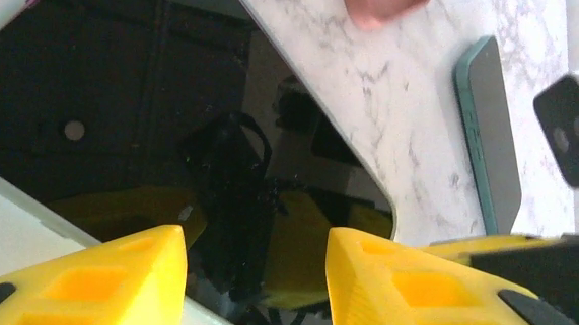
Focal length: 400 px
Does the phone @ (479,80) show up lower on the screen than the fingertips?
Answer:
no
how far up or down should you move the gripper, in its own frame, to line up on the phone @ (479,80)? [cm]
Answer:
down: 3cm
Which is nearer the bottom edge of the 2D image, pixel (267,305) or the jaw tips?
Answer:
pixel (267,305)
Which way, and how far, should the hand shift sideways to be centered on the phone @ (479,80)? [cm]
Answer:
right: 14cm
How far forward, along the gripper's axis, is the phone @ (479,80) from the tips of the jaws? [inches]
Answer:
around 7in
